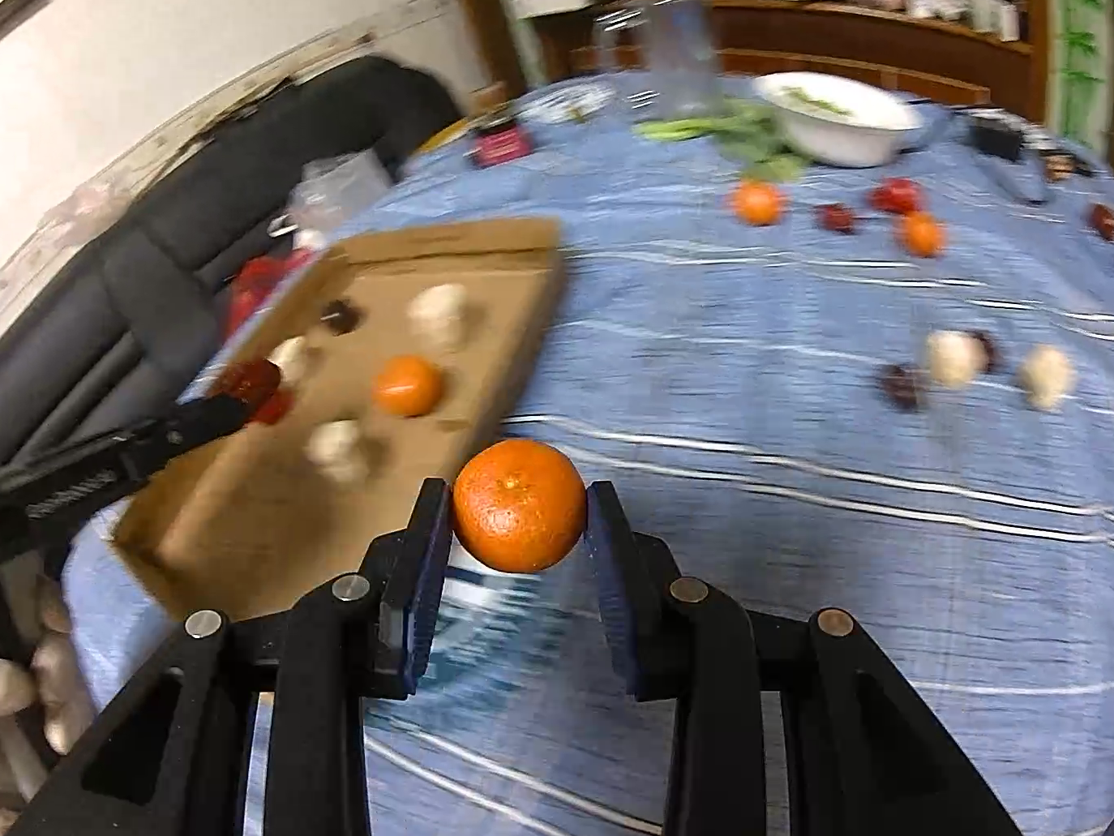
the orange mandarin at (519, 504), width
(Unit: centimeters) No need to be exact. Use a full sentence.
The orange mandarin at (519, 504) is approximately 3 centimeters in width.
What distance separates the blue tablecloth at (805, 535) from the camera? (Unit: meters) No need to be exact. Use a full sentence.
Along the camera's viewing axis, the blue tablecloth at (805, 535) is 0.16 meters out.
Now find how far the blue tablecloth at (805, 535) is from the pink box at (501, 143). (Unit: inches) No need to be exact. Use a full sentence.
Between the pink box at (501, 143) and the blue tablecloth at (805, 535), the distance is 18 inches.
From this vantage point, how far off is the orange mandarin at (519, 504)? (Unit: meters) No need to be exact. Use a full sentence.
Looking through the camera, the orange mandarin at (519, 504) is about 0.11 meters away.
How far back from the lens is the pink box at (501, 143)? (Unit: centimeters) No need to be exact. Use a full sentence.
The z-distance from the camera to the pink box at (501, 143) is 48 centimeters.
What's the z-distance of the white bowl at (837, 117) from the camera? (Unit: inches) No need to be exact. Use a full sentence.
In this image, the depth of the white bowl at (837, 117) is roughly 11 inches.
